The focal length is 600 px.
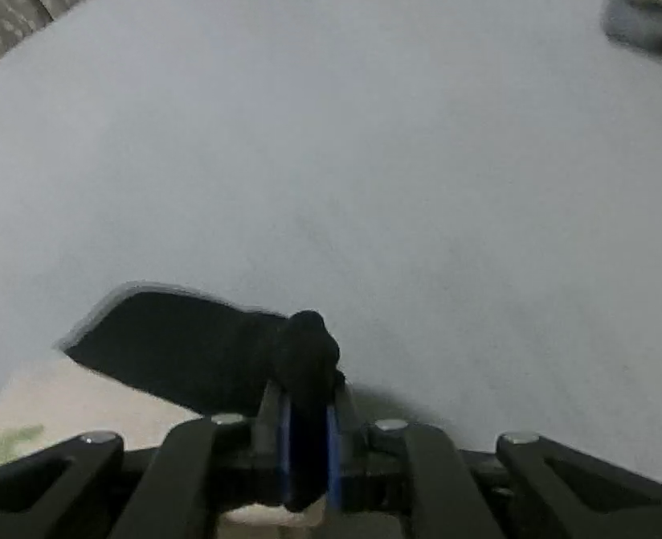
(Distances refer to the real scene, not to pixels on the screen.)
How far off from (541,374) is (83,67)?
2.493ft

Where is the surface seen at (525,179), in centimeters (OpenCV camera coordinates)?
(9.4, -4.3, 27.6)

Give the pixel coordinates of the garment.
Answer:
(190, 351)

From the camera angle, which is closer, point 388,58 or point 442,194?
point 442,194

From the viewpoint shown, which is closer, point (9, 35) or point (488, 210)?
point (488, 210)

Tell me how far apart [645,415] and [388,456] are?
13.1 cm

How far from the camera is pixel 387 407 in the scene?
225 mm

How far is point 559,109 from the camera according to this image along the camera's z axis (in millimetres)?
300

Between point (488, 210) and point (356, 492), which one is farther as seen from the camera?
point (488, 210)

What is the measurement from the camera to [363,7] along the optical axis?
0.488m

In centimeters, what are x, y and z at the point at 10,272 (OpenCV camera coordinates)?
(-25.6, 0.4, 43.2)

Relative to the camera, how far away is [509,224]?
0.860ft

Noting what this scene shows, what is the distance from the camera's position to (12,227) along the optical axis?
48.8 cm

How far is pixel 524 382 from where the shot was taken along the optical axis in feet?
0.686

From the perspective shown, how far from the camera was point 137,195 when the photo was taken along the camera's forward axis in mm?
422

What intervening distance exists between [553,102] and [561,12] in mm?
104

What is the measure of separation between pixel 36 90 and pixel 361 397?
0.797 metres

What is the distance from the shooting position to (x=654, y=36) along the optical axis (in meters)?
0.282
